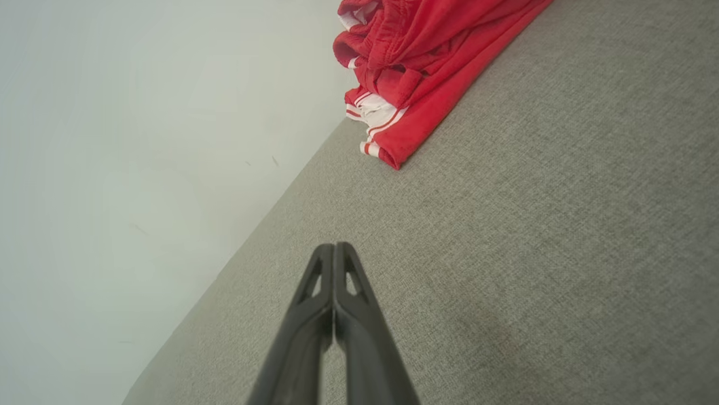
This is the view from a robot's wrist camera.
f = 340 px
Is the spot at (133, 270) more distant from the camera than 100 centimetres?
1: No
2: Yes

1

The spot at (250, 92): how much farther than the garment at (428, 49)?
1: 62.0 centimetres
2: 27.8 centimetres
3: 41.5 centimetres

2

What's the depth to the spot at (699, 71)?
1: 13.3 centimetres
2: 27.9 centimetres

1

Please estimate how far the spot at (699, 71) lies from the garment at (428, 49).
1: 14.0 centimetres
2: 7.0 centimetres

1

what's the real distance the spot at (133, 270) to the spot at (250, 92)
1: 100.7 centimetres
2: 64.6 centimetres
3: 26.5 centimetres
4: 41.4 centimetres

4

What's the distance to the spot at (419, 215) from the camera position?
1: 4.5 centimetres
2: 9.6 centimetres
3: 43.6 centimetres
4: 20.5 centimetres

4

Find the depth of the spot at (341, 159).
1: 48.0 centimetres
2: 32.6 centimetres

2

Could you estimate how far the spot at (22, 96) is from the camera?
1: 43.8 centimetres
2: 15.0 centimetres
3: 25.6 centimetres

1

